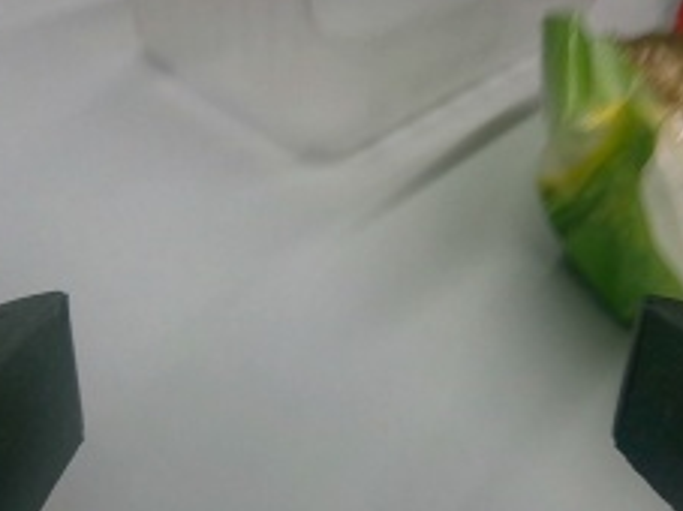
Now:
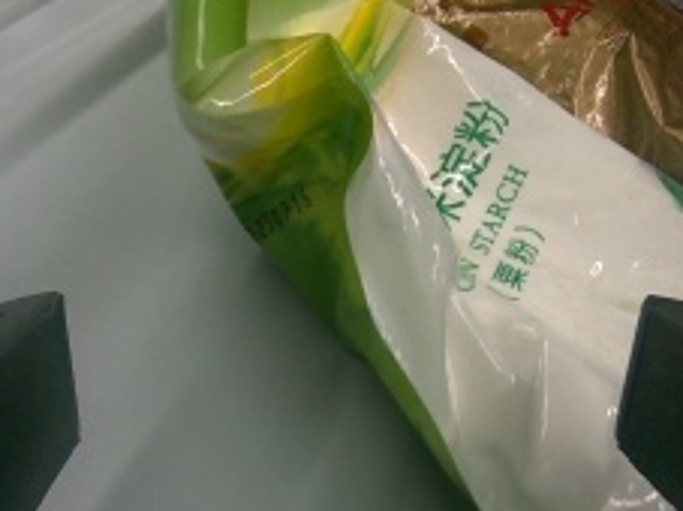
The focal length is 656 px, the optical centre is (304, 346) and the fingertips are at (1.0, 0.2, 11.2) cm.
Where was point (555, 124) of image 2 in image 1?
out of view
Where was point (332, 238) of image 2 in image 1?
[620, 226]
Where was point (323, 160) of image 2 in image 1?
[619, 174]
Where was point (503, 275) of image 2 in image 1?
out of view
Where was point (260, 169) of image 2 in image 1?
[578, 181]
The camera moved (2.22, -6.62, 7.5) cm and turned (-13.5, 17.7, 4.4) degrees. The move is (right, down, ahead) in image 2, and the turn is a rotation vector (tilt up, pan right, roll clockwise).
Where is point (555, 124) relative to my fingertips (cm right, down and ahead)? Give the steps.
In image 1: out of view, so can't triangulate
Depth by eye ≈ 16.0 cm
Right of the camera = (x − centre x) × depth ÷ focal length = (555 − 304) × 16.0 ÷ 656 = 6.1 cm
Down from the camera = (y − centre y) × depth ÷ focal length = (124 − 346) × 16.0 ÷ 656 = -5.4 cm
From the fingertips = (right, down, depth) − fingertips = (6.1, -5.4, 16.0) − (1.0, 0.2, 11.2) = (5.1, -5.6, 4.8) cm
Would closing now pinch that exact spot? no
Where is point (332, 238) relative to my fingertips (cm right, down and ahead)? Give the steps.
In image 1: (620, 226)
Lens distortion: small
Without the rotation = (620, 226) rotated by (13.5, -17.7, -4.4) degrees = (394, 58)
Parallax in y = 58 − 238 = -180 px
Pixels from centre = 58 − 346 = -288 px
Depth = (focal length × move down − pixels from centre × move ahead) ÷ parallax = (656 × (-6.62) − (-288) × 7.5) ÷ (-180) = (-4342.72 − (-2160)) ÷ (-180) = -2182.72 ÷ (-180) = 12.1 cm
Right of the camera = (x − centre x) × depth ÷ focal length = (332 − 304) × 12.1 ÷ 656 = 0.5 cm
Down from the camera = (y − centre y) × depth ÷ focal length = (238 − 346) × 12.1 ÷ 656 = -2.0 cm
From the fingertips = (right, down, depth) − fingertips = (0.5, -2.0, 12.1) − (1.0, 0.2, 11.2) = (-0.5, -2.2, 0.9) cm
Would closing now pinch that exact spot? no
